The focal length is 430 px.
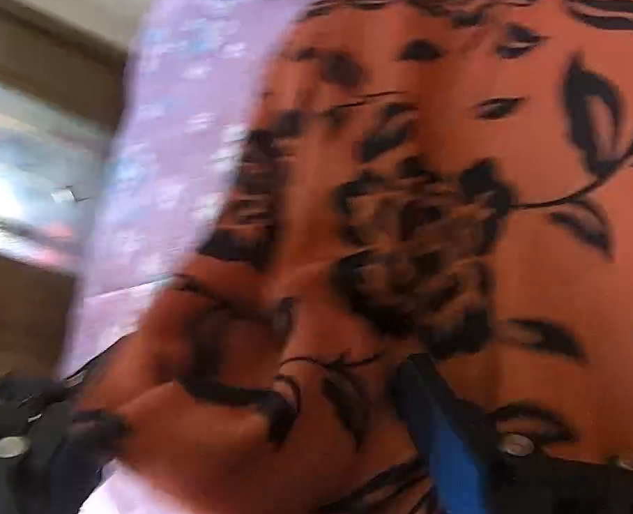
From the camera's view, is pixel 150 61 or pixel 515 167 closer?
pixel 515 167

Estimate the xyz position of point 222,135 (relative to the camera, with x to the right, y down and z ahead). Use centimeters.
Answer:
(-8.0, -10.5, 35.4)

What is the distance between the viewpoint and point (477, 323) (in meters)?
0.116

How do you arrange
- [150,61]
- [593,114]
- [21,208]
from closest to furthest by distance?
[593,114] → [150,61] → [21,208]

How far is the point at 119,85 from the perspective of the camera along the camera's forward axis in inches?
37.03

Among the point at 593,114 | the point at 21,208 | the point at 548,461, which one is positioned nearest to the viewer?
the point at 548,461

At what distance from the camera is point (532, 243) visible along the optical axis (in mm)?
111

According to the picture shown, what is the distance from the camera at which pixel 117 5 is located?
89.6cm

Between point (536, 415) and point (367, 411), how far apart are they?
1.80 inches

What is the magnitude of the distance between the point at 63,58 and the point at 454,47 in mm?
1032

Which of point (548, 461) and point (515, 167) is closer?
point (548, 461)

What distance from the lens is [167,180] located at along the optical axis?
411 mm

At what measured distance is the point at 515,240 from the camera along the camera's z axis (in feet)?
0.379

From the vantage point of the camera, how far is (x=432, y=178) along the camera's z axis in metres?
0.141

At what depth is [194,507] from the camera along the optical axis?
83mm

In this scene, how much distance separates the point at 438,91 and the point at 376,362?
10.1cm

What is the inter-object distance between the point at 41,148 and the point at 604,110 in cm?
100.1

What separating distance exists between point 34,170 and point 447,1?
918 mm

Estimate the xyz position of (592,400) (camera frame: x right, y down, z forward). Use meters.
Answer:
(0.070, 0.036, 0.087)

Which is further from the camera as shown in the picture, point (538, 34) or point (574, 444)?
point (538, 34)

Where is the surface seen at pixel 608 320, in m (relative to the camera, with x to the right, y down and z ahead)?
(0.075, 0.016, 0.089)

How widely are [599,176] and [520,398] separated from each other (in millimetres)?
64

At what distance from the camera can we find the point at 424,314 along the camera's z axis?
0.421ft
